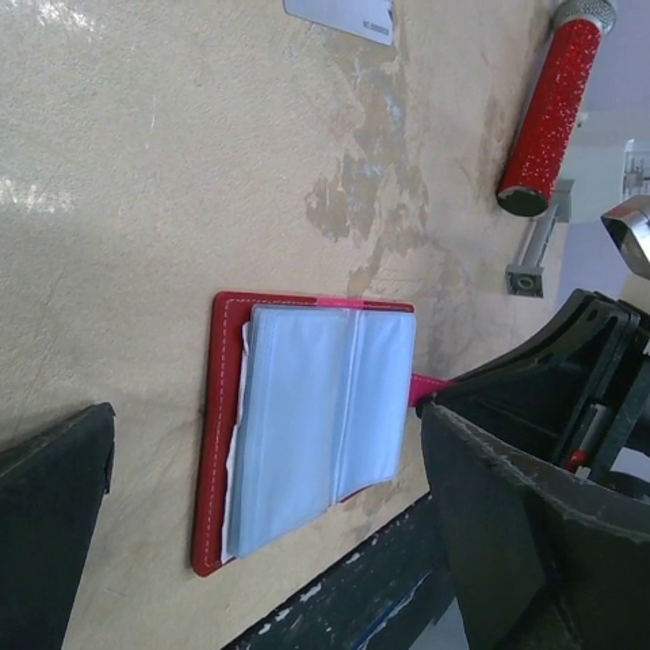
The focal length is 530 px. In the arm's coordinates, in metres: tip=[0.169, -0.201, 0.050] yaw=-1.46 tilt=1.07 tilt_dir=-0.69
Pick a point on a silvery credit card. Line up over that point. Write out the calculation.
Silvery credit card: pixel (377, 20)
Where the gripper would land: (170, 391)
Gap right in the image ≈ 0.124 m
Gap up in the image ≈ 0.146 m
Image right, in the arm's axes = (cos(yaw), sin(yaw)) = (cos(-1.46), sin(-1.46)) = (0.111, -0.994)
Image up, in the arm's axes = (-sin(yaw), cos(yaw)) = (0.994, 0.111)
Move = gap right × image right + gap up × image up = 0.124 × (0.111, -0.994) + 0.146 × (0.994, 0.111) = (0.159, -0.107) m
New position = tip + move = (0.169, -0.201) + (0.159, -0.107) = (0.328, -0.308) m
Length of the move = √(0.159² + (-0.107)²) = 0.192 m
Lined up already (within 0.02 m)? 0.192 ≥ 0.02, so no
